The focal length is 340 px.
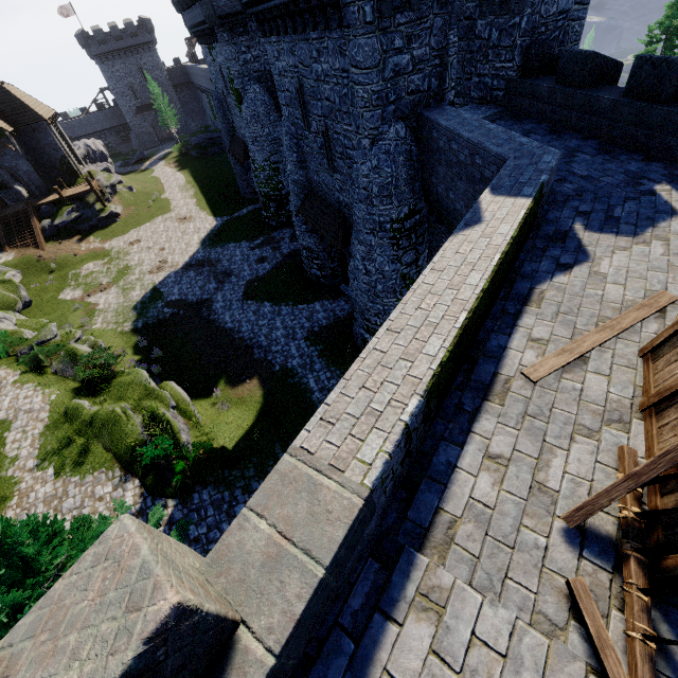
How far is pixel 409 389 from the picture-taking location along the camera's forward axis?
3832 mm

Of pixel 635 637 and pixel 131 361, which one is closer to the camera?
pixel 635 637

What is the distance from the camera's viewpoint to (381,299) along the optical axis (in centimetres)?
1572

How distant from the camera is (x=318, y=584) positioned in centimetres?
268

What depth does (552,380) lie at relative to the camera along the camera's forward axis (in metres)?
4.74

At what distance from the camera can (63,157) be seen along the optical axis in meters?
37.2

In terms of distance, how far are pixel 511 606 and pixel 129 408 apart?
1595cm

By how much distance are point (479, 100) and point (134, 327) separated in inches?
935

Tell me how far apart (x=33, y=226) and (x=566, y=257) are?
44542 millimetres

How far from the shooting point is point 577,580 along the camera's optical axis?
312 centimetres

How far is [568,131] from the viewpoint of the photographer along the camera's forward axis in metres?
11.0

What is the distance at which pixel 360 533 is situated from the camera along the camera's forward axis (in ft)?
10.6

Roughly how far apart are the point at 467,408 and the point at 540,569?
1.89 m

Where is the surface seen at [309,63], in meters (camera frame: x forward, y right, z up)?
(13.35, -1.15, 10.87)

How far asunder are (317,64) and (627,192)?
37.6 ft

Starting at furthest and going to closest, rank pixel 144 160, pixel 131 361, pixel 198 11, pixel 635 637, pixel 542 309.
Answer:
1. pixel 144 160
2. pixel 198 11
3. pixel 131 361
4. pixel 542 309
5. pixel 635 637

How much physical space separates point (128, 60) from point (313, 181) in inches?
2544

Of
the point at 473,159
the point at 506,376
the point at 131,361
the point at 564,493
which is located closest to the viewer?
the point at 564,493

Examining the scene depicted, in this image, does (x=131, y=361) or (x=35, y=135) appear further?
(x=35, y=135)

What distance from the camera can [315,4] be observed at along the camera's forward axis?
1066 cm

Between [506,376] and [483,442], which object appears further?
[506,376]

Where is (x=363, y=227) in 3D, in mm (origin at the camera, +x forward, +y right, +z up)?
(14219, 1044, 4688)

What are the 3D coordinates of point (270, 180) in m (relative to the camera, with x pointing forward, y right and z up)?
(29.11, -5.87, 13.60)
